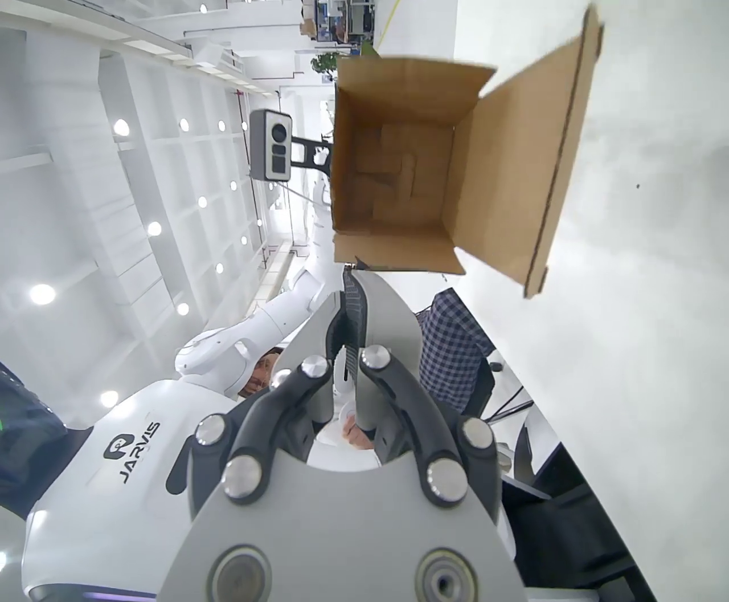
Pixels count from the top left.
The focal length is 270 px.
Going straight from the surface at column 93, row 377 to the surface at column 330, row 26 covers 570 cm.
The surface at column 330, row 26 lies at roughly 385 cm from the camera.
Of the surface at column 131, row 106 and the surface at column 241, row 165, the one with the larger depth is the surface at column 241, row 165.
The camera sees the surface at column 93, row 377 at a depth of 300 cm.
